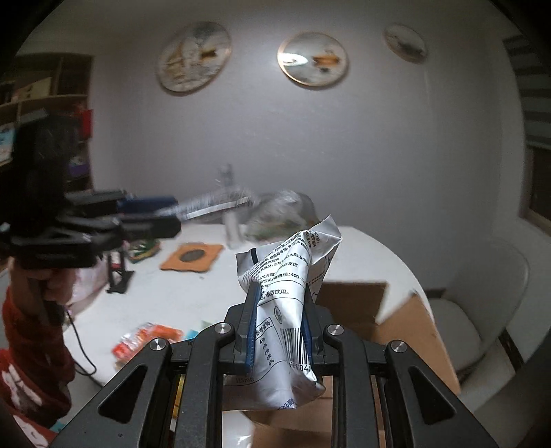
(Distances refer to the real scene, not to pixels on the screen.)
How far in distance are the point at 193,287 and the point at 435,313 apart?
71.67 inches

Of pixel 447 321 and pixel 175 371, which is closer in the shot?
pixel 175 371

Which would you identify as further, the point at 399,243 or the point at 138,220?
the point at 399,243

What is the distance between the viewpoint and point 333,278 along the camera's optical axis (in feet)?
1.807

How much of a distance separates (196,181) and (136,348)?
4.017 ft

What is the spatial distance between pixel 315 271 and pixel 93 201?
0.214 m

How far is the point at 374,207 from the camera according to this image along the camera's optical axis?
4.066 ft

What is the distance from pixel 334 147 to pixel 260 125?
0.464 m

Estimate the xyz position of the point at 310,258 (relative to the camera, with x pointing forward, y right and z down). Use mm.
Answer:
(130, 22, 15)

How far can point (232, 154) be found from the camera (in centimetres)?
125.3

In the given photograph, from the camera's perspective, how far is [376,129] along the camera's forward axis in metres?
1.041

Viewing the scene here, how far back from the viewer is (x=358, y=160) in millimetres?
1143

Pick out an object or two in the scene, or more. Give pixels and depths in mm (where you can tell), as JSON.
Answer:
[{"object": "open cardboard box", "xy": [396, 331], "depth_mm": 205}, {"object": "white table", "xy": [193, 293], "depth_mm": 516}, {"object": "orange packet", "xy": [148, 339]}, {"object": "white printed pouch", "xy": [286, 293], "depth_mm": 106}, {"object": "orange mat", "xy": [193, 256], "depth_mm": 688}]

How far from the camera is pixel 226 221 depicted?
28.42 inches

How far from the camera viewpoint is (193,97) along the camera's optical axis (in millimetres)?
1116

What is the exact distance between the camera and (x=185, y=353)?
0.226ft

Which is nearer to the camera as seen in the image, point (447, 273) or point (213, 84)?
point (213, 84)

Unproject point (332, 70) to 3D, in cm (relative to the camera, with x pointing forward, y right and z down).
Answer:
(91.5, 33.4, -95.2)
